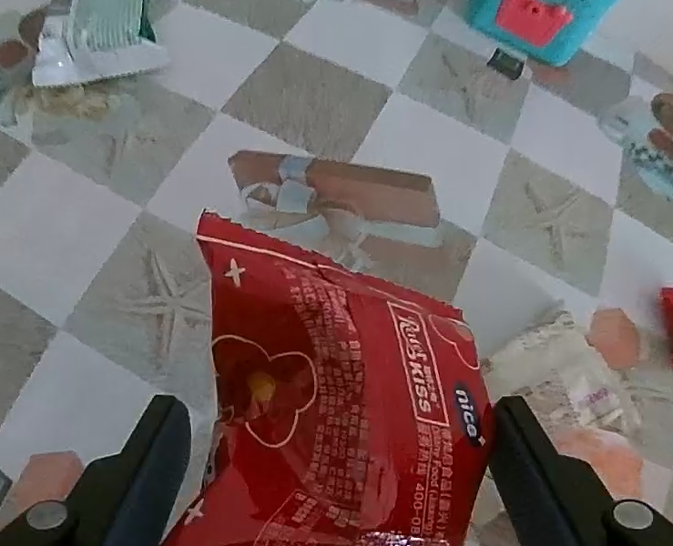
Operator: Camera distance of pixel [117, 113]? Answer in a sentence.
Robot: Pixel [117, 113] lies at roughly 242 millimetres from the camera.
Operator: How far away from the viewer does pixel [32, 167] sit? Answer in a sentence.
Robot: From the viewpoint of this photo, pixel [32, 167] is 222 millimetres away.
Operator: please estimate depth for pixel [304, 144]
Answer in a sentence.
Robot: Pixel [304, 144] lies at roughly 252 millimetres from the camera.
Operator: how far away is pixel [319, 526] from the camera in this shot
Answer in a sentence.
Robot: The depth at pixel [319, 526] is 85 millimetres.
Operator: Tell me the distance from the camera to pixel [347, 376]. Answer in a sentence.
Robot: From the viewpoint of this photo, pixel [347, 376] is 96 millimetres away.
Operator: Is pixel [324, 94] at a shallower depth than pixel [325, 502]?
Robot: no
